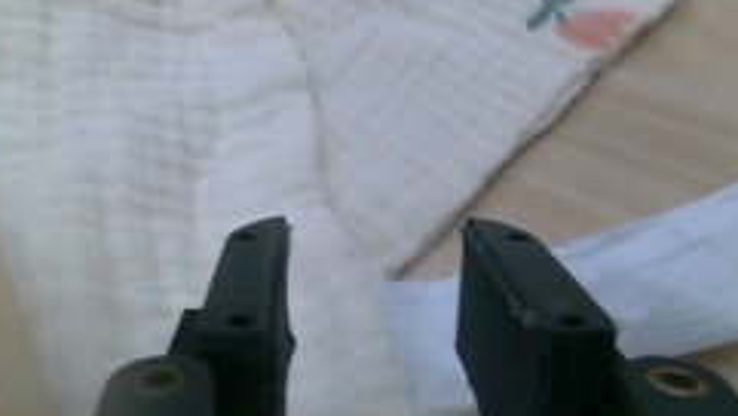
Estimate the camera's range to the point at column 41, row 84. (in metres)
approximately 0.180 m
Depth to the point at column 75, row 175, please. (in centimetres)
approximately 16.1 cm
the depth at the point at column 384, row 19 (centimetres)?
approximately 19.5 cm
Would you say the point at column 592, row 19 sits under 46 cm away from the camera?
yes
